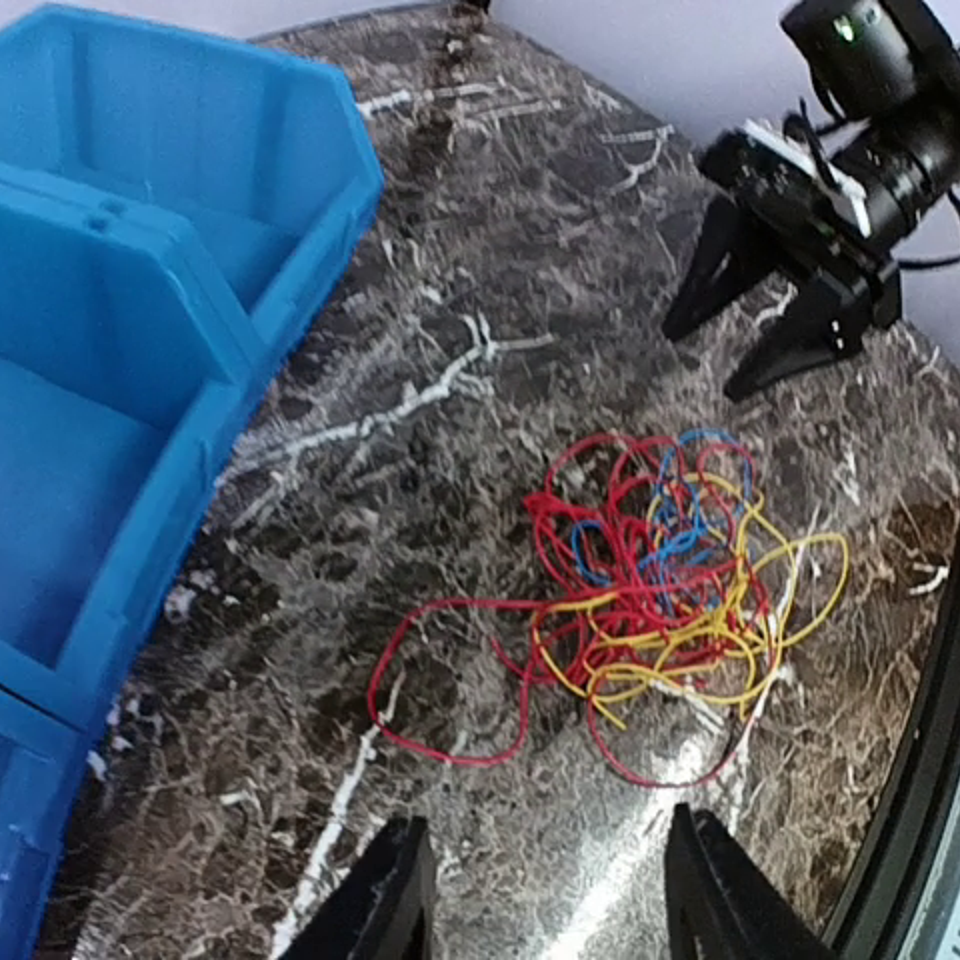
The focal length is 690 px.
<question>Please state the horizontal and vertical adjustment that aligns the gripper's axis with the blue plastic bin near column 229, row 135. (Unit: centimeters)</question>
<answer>17.2 cm left, 13.2 cm up.</answer>
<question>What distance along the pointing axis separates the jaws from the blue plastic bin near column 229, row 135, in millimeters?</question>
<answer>304 mm.</answer>
